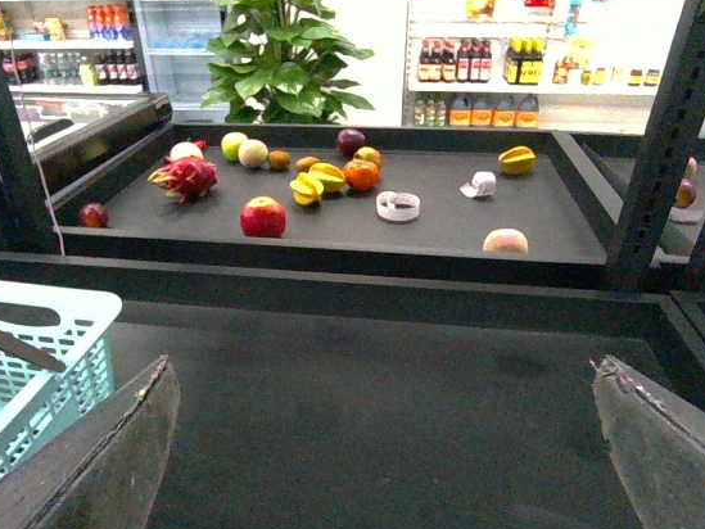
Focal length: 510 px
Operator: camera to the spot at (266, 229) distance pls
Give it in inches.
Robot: 40.7 inches
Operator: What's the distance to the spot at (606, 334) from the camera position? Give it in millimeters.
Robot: 787 millimeters
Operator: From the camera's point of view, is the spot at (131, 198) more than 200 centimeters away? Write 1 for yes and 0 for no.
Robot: 0
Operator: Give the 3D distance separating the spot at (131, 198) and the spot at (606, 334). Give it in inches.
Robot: 41.6 inches
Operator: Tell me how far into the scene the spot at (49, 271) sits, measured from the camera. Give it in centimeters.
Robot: 86.2 centimeters
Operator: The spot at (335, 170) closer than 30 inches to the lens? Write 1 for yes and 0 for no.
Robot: 0
